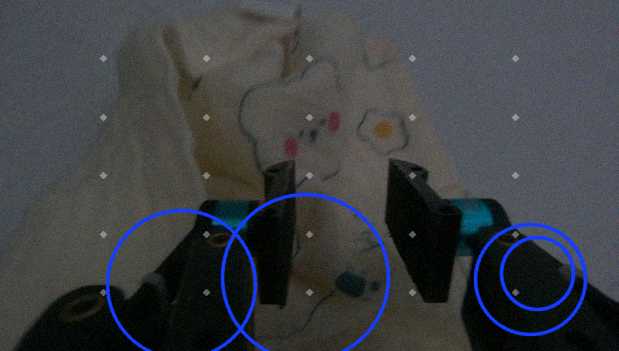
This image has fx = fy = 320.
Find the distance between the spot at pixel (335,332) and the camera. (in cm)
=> 10.4 cm
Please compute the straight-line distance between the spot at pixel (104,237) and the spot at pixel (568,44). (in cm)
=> 29.8 cm
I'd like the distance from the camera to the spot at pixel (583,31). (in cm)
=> 22.7 cm
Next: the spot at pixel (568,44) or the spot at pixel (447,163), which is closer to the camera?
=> the spot at pixel (447,163)
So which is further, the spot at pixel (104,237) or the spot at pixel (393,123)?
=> the spot at pixel (393,123)
